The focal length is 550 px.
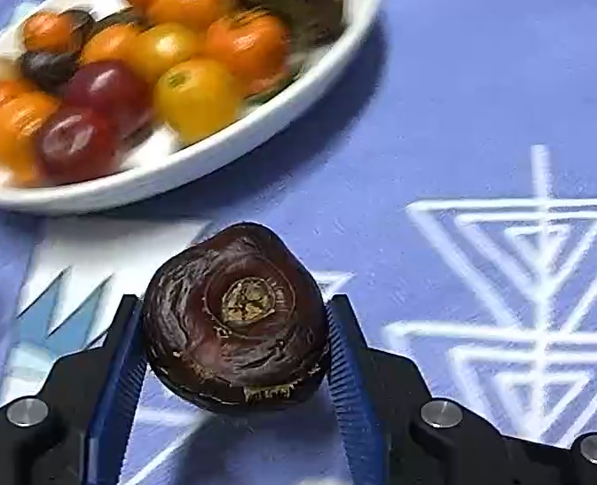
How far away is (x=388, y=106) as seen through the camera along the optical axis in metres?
0.234

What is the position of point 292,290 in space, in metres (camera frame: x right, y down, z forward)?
(-0.001, 0.011, 0.120)

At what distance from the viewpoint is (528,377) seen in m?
0.144

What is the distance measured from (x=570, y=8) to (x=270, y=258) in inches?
9.23

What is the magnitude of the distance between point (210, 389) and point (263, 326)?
1.7cm

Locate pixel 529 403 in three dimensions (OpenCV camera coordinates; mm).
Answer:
(65, 46, 139)

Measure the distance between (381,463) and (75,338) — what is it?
0.147m

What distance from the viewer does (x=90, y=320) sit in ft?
0.636

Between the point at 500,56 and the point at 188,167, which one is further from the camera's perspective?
the point at 500,56

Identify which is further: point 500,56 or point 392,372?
point 500,56

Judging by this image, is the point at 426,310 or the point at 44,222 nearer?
the point at 426,310

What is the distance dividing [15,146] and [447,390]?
20.0 centimetres

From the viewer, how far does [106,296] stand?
20.1 centimetres

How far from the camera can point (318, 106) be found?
24.4 centimetres

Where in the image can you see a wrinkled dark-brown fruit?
(238, 318)

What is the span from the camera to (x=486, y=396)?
14.4 cm

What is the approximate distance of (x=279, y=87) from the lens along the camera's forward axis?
240mm

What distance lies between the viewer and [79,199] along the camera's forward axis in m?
0.193
